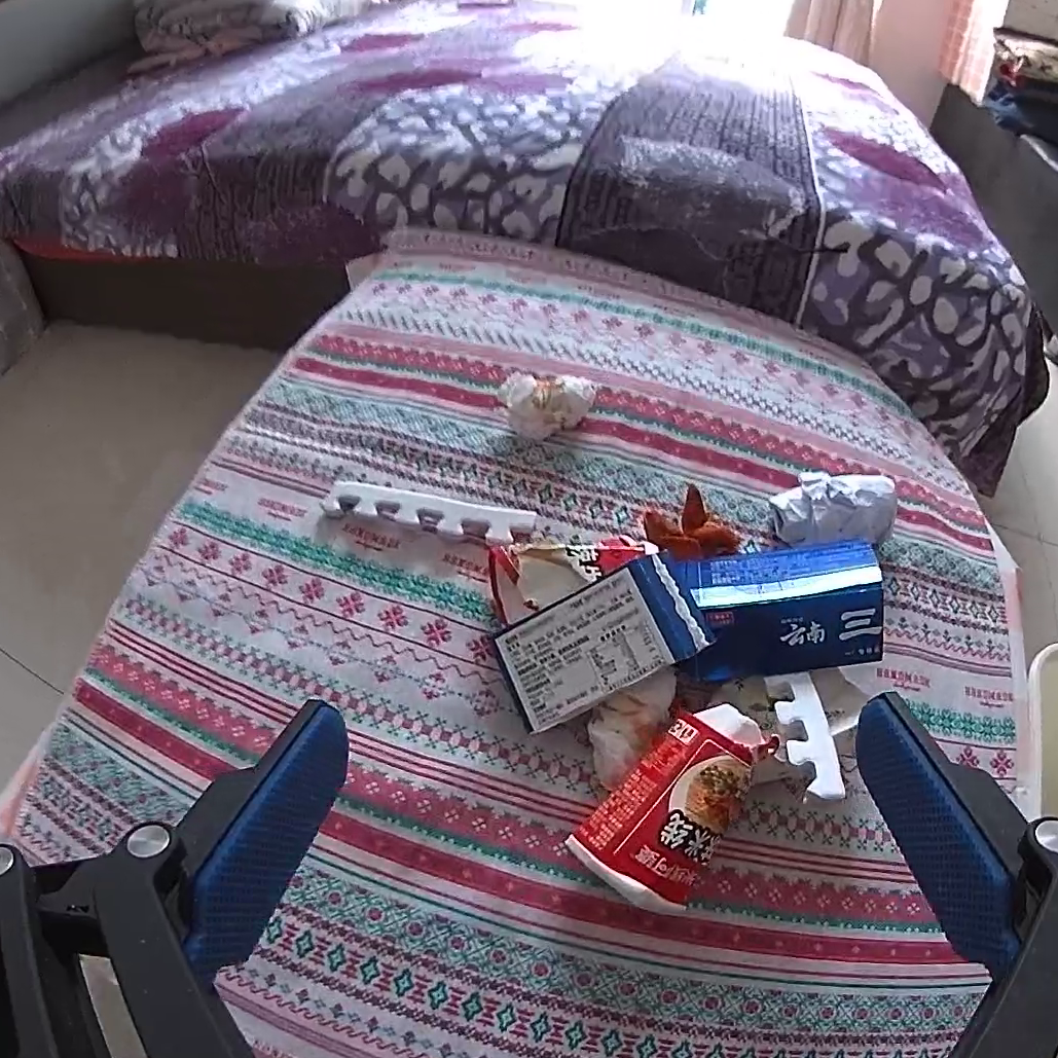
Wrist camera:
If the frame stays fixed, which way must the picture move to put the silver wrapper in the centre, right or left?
left
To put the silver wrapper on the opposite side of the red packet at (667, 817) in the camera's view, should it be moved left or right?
left
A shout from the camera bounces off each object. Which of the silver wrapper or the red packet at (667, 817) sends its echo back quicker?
the red packet
